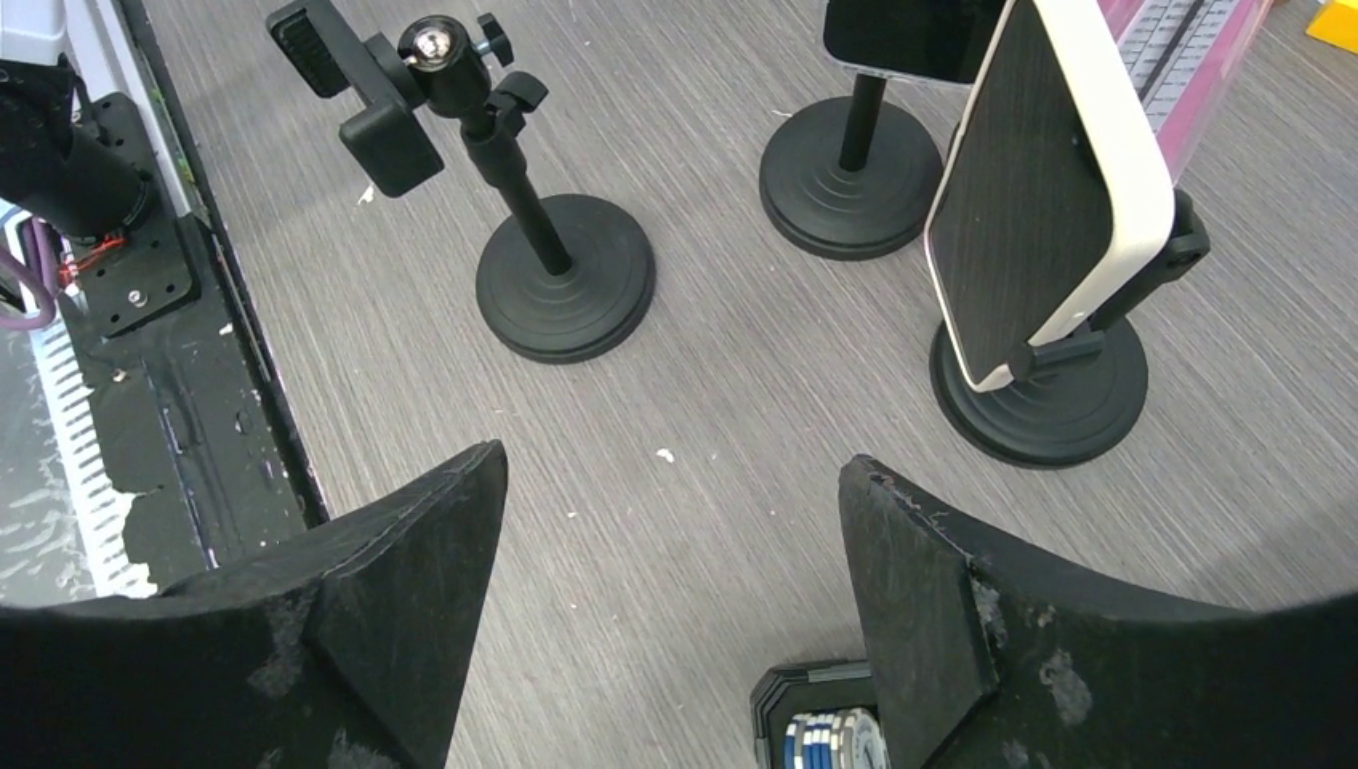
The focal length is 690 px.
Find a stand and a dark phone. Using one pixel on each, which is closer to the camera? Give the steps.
Stand: pixel (846, 185), depth ≈ 41.8 cm
Dark phone: pixel (1020, 228), depth ≈ 19.9 cm
Compare the depths: 19.9 < 41.8
Closer: dark phone
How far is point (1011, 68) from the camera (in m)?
0.182
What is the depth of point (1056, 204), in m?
0.175
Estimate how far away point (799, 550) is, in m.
0.374
